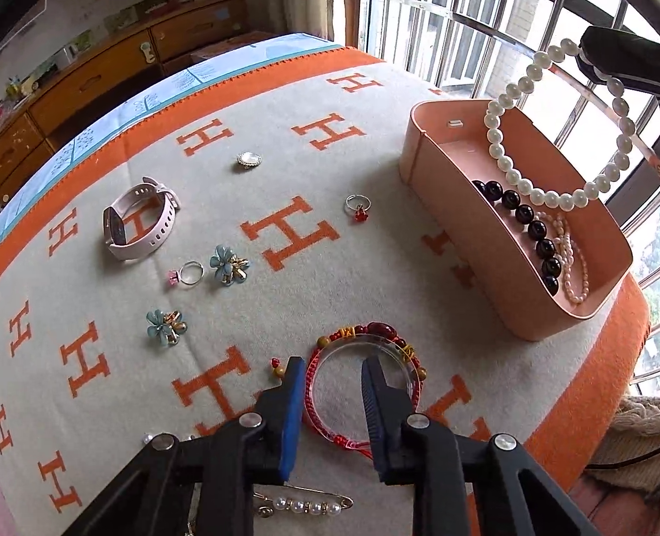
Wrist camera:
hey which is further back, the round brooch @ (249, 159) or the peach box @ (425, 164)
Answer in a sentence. For the round brooch @ (249, 159) versus the peach box @ (425, 164), the deeper object is the round brooch.
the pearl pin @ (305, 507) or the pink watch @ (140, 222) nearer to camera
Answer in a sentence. In the comparison between the pearl pin @ (305, 507) and the pink watch @ (140, 222), the closer to the camera is the pearl pin.
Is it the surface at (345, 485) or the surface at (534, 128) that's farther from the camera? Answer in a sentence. Looking at the surface at (345, 485) and the surface at (534, 128), the one further back is the surface at (534, 128).
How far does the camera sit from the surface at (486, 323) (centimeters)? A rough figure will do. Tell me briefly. The camera is separated from the surface at (486, 323) by 15cm.
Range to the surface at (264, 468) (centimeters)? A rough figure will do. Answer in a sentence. In camera coordinates, the surface at (264, 468) has a depth of 6cm.
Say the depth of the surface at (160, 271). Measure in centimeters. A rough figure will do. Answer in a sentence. Along the camera's viewing axis, the surface at (160, 271) is 17cm out.
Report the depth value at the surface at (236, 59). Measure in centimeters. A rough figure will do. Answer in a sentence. The distance between the lens and the surface at (236, 59) is 34cm.
